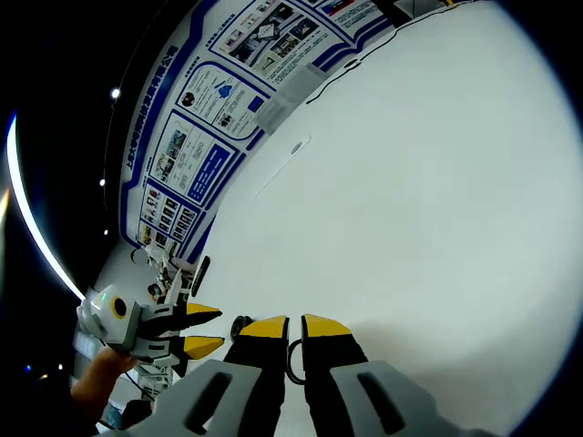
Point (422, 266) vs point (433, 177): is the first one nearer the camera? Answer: yep
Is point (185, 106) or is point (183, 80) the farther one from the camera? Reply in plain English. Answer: Point (185, 106) is further.
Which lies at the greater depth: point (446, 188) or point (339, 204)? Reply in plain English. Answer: Point (339, 204).
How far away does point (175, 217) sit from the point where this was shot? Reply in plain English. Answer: About 2.733m.
